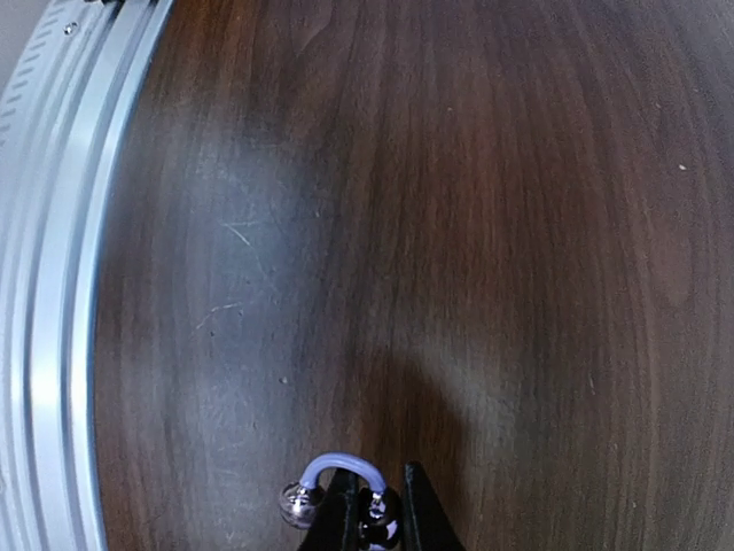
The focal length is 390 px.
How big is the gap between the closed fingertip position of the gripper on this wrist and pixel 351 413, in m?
0.04

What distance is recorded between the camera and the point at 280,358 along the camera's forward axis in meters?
0.14

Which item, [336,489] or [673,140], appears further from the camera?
[673,140]

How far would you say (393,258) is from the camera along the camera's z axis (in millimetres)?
146

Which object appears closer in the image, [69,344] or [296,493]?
[296,493]

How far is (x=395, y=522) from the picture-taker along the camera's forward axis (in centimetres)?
7.8

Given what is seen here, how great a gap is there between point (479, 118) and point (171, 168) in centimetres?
13.8

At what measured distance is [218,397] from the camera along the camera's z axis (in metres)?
0.14

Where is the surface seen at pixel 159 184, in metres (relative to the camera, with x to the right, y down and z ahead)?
(-0.093, -0.039, 0.150)

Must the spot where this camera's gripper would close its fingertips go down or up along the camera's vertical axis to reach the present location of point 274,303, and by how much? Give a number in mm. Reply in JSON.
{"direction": "up", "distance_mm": 43}

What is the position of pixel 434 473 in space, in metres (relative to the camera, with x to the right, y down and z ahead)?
(0.023, 0.076, 0.133)

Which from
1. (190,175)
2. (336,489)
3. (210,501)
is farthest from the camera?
(190,175)

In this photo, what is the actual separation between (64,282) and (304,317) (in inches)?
4.64

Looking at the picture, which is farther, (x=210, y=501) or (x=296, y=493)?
(x=210, y=501)

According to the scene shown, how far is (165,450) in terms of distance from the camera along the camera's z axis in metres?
0.13

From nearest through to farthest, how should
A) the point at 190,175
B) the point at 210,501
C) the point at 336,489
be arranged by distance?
the point at 336,489, the point at 210,501, the point at 190,175

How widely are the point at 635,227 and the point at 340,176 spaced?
0.14 metres

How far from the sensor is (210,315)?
0.14 meters

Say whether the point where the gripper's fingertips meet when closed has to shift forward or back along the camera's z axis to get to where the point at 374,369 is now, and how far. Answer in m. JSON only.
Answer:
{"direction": "forward", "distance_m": 0.047}

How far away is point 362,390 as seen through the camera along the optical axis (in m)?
0.14

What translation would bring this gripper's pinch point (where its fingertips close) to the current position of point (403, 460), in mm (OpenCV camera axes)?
(10, 15, 41)

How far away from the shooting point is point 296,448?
13.4 centimetres

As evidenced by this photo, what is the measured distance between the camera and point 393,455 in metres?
0.13

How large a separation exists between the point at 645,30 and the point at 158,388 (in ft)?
1.10

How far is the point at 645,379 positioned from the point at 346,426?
0.428 ft

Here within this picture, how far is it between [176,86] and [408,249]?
138 millimetres

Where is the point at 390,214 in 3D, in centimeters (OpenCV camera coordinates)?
(0.7, -2.3, 14.9)
